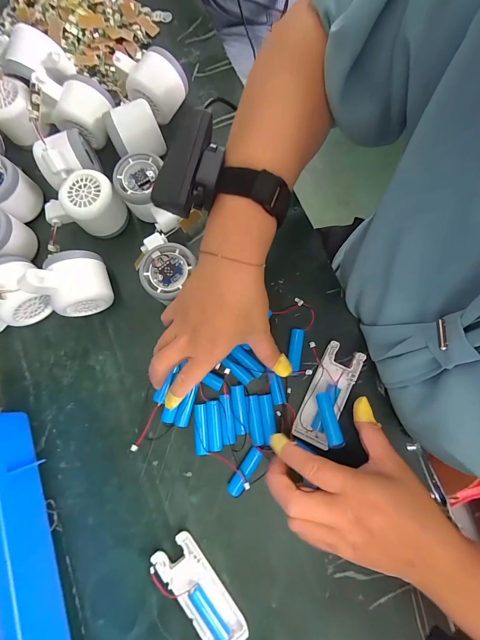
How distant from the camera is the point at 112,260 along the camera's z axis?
0.34 meters

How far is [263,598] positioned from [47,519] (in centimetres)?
23.0

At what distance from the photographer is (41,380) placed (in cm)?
32.1

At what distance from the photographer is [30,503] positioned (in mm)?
282

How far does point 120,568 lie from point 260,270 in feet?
1.06

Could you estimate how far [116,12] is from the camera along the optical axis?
1.273ft

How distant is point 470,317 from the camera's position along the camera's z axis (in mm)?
200

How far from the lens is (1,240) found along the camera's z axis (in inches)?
12.03

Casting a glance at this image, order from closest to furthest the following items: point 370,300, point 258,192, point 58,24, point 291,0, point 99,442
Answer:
point 258,192
point 370,300
point 99,442
point 58,24
point 291,0

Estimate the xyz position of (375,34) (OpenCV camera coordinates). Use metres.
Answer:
(0.084, -0.176, 0.176)

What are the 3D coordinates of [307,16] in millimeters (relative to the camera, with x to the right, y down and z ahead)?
(47, -211, 198)

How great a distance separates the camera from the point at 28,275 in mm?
259

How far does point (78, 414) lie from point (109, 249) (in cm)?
19.3

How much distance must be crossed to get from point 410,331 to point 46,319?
38.2 cm

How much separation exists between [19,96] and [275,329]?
403 millimetres

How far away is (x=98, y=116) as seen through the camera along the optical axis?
33.0 cm

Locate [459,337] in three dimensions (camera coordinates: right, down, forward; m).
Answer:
(0.157, 0.012, 0.203)

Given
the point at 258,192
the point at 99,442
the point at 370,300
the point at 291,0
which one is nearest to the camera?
the point at 258,192

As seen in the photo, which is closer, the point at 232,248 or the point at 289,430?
the point at 232,248

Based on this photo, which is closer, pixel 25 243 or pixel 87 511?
pixel 87 511

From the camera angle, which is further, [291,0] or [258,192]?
[291,0]

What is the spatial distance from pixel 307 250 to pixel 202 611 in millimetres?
380

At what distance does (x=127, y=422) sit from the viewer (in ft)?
1.02
